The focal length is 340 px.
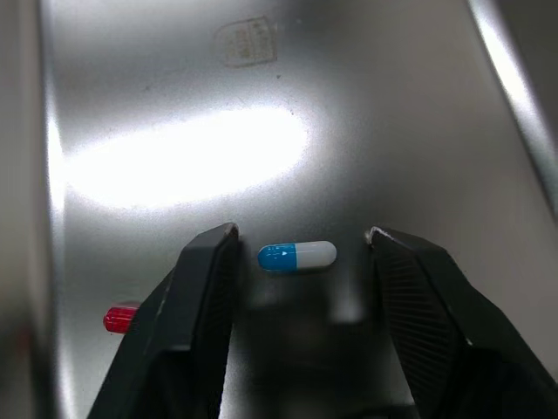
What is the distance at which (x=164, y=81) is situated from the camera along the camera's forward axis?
120mm

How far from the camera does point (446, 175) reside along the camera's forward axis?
0.114 metres

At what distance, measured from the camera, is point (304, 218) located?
0.361 ft

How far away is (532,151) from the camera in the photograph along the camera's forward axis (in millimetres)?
115

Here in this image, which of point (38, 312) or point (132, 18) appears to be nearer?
point (38, 312)

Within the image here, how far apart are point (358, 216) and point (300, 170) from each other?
24 mm

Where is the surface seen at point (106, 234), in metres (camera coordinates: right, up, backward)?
(-0.056, -0.007, -0.109)

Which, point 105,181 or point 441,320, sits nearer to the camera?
point 441,320

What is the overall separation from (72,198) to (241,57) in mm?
76

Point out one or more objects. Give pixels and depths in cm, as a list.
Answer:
- blue-white capsule [297, 255]: 10.0 cm

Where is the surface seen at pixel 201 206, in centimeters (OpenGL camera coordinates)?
(-2.5, 0.2, -11.1)

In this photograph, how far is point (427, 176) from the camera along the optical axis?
11.4 centimetres

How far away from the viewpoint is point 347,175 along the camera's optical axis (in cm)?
11.3

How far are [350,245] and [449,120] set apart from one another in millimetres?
57

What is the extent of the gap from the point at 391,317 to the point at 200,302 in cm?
5.6

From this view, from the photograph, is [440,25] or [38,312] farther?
[440,25]

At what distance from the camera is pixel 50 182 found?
0.113 metres

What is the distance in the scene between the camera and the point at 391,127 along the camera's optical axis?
0.117m
